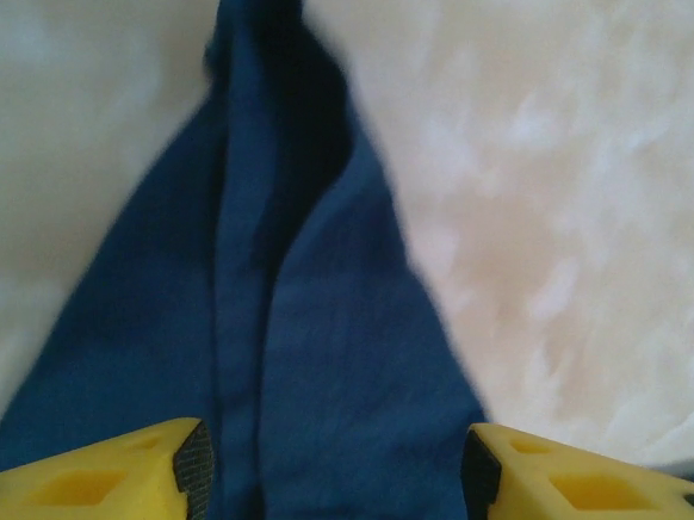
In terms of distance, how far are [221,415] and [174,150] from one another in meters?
0.071

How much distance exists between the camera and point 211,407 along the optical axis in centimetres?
12.5

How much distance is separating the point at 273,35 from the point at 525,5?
0.084 meters

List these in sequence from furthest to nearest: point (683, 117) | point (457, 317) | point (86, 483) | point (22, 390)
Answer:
point (683, 117) → point (457, 317) → point (22, 390) → point (86, 483)

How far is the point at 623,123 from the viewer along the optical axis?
17.0 cm

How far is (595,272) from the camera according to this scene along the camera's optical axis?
17.1 centimetres

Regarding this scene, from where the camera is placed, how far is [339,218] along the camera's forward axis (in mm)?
134

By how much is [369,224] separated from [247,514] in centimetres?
9.1

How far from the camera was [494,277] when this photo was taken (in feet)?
0.511

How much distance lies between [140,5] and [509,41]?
10.8 centimetres

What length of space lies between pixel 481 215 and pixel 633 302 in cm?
7.7

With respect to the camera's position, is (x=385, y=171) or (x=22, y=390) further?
(x=385, y=171)

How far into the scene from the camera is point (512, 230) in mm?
157

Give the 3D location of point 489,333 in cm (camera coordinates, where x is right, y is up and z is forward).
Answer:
(4.7, -2.5, 15.7)

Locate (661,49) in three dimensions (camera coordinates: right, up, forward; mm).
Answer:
(113, 76, 173)

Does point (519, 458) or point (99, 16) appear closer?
point (519, 458)

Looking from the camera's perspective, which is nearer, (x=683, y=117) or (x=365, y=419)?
(x=365, y=419)

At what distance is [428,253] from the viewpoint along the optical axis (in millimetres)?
146

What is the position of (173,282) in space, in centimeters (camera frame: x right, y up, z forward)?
(-4.5, -0.6, 11.9)

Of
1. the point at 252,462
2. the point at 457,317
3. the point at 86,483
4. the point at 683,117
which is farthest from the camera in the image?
the point at 683,117

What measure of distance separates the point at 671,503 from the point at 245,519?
4.29 inches

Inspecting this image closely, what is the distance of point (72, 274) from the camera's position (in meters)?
0.112

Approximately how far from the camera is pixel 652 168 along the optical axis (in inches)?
6.95
